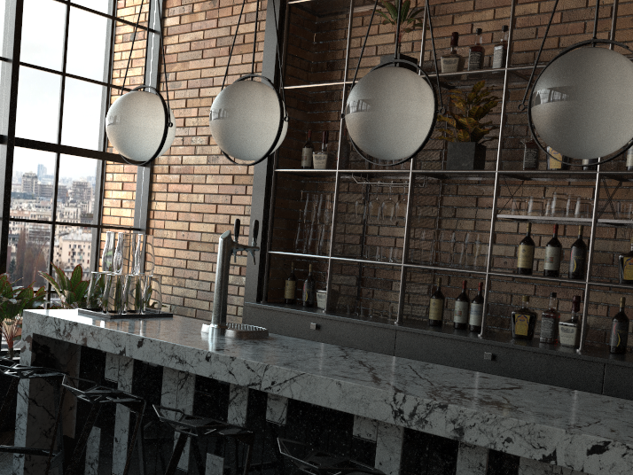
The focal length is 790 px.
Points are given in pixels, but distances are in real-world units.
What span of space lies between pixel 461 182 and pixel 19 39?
3.10 metres

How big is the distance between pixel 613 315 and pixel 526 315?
47 cm

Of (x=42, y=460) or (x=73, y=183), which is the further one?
(x=73, y=183)

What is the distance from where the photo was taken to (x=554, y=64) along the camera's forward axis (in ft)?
8.02

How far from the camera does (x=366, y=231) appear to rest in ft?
17.8

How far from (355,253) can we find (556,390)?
271cm

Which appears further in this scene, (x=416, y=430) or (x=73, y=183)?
(x=73, y=183)

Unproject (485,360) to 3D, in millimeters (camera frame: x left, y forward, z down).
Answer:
(-921, 4285, 671)

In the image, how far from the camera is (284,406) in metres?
3.00

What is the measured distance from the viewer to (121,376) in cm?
364

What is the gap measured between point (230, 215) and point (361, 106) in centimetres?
300

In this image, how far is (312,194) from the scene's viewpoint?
5445 millimetres

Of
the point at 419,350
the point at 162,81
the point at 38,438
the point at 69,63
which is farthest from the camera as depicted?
the point at 162,81

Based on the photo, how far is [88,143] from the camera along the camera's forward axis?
232 inches

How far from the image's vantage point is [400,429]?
2673 millimetres

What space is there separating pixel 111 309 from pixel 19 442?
0.80 m

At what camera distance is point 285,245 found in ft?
18.7

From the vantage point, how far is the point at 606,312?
438cm

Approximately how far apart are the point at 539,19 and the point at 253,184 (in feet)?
7.02

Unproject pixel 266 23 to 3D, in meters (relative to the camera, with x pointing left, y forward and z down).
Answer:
(0.35, 5.56, -1.49)

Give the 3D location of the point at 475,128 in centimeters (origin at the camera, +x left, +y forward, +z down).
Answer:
(-91, 458, -62)

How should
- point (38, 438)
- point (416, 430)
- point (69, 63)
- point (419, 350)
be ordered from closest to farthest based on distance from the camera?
1. point (416, 430)
2. point (38, 438)
3. point (419, 350)
4. point (69, 63)
